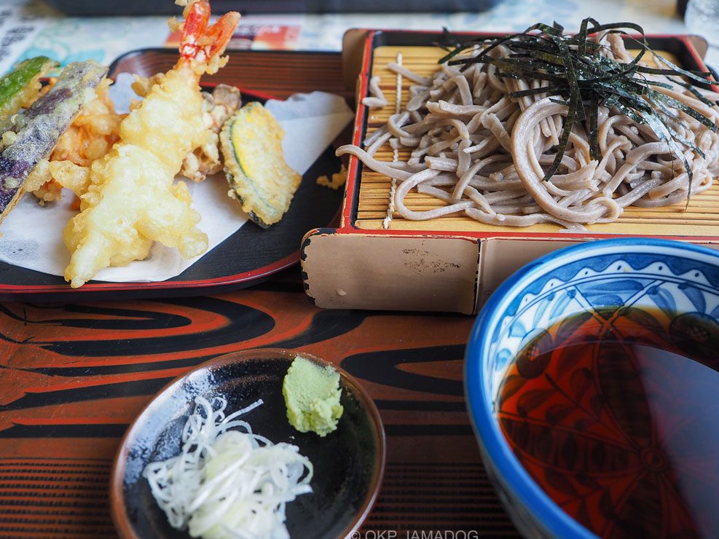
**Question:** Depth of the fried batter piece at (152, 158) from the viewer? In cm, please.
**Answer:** about 32.3 centimeters

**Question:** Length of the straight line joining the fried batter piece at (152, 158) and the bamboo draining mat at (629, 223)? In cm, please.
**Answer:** about 19.7 centimeters

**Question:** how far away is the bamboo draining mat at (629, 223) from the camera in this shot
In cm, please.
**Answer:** about 30.6 centimeters

